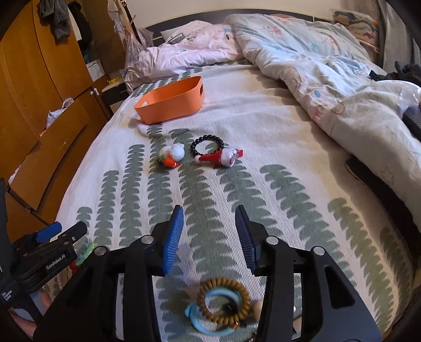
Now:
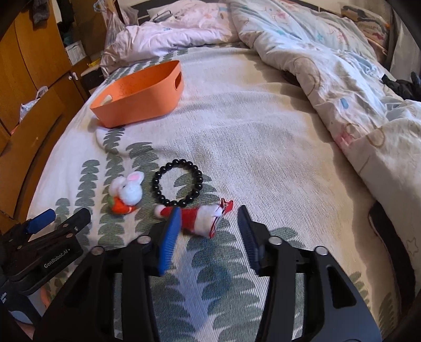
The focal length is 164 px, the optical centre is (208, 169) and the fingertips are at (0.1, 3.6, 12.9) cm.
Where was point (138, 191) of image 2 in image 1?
[182, 150]
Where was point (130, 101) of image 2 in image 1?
[166, 104]
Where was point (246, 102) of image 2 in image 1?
[249, 102]
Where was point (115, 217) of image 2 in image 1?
[162, 172]
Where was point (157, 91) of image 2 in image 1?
[189, 96]
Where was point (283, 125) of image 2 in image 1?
[274, 113]
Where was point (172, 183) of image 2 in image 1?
[204, 148]
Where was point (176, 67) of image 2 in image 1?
[200, 80]
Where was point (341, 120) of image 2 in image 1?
[314, 104]
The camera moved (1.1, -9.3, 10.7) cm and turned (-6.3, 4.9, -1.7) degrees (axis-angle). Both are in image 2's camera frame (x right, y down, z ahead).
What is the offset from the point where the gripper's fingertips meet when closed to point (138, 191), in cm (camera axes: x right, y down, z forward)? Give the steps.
Match in image 1: (182, 150)
Lens distortion: small
Corrected for the turn = (182, 150) rotated by (6.3, -4.9, 1.7) degrees = (168, 130)
Parallax in y = 130 - 191 = -61 px
Pixels from centre = 130 - 169 = -39 px
Depth = (focal length · move down - pixels from centre · move ahead) / parallax = (164 · (-9.3) - (-39) · 10.7) / (-61) = (-1525.2 - (-417.3)) / (-61) = -1107.9 / (-61) = 18.2 cm
Right of the camera ≈ -8.3 cm
Down from the camera ≈ 2.6 cm
Offset = (right, down, depth) - fingertips = (-8.3, 2.6, 18.2) - (0.1, 3.6, 12.9) = (-8.4, -1.0, 5.3) cm
If I closed now, would that point be between the fingertips? no
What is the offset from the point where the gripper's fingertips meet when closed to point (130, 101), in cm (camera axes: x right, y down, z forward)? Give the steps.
Match in image 1: (166, 104)
Lens distortion: too large to triangulate
Depth ≈ 23.9 cm
Right of the camera ≈ -13.2 cm
Down from the camera ≈ -11.5 cm
Offset = (right, down, depth) - fingertips = (-13.2, -11.5, 23.9) - (0.1, 3.6, 12.9) = (-13.3, -15.1, 11.0) cm
If I closed now, would that point be between the fingertips? no
